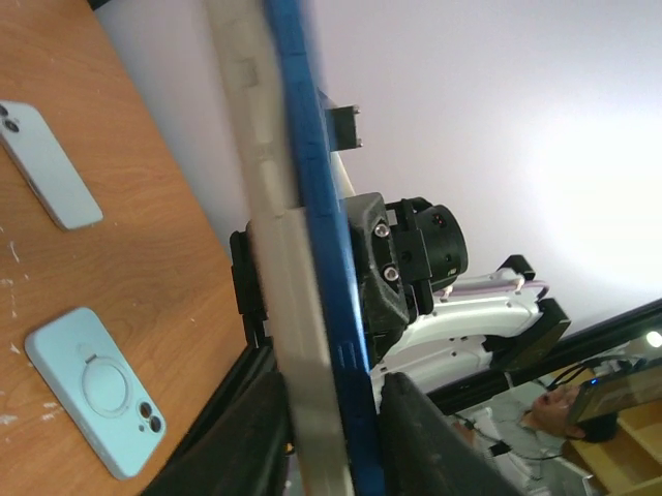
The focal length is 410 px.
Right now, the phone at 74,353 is 13.4 inches from the gripper tips.
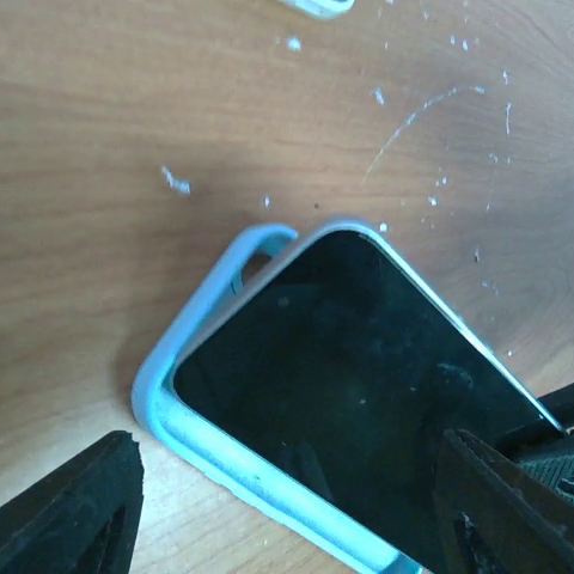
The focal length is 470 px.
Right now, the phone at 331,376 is 1.5 inches from the gripper tips.
